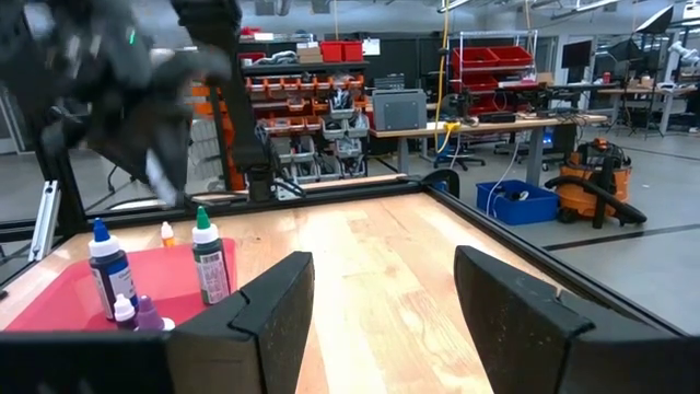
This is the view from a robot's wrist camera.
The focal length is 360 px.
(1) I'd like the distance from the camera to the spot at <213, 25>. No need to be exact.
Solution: 0.53 m
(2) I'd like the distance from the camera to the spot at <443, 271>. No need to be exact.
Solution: 0.48 m
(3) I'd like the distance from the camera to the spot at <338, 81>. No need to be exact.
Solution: 2.12 m
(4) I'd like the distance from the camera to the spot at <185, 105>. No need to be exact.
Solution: 0.29 m
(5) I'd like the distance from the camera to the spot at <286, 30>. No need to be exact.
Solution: 4.11 m
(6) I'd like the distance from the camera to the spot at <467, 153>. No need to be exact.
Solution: 3.79 m
